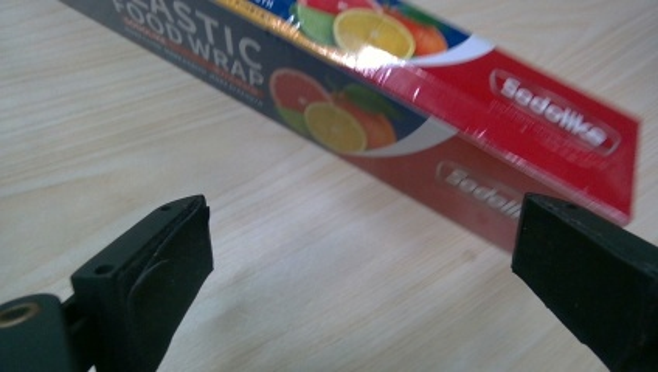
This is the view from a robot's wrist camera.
Length of the straight line joining point (x=626, y=214) and the box @ (x=433, y=117)? Roughly is fine. Don't use digits.
seventy-two millimetres

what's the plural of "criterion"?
criteria

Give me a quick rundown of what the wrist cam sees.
A long box of plastic food wrap, dark blue and red with citrus fruit pictures, lies diagonally across a light wood-grain surface. Two black gripper fingers show at the lower left and lower right, with nothing held between them.

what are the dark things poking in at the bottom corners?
They're the black fingers of the gripper.

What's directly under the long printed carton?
a light wood-grain surface

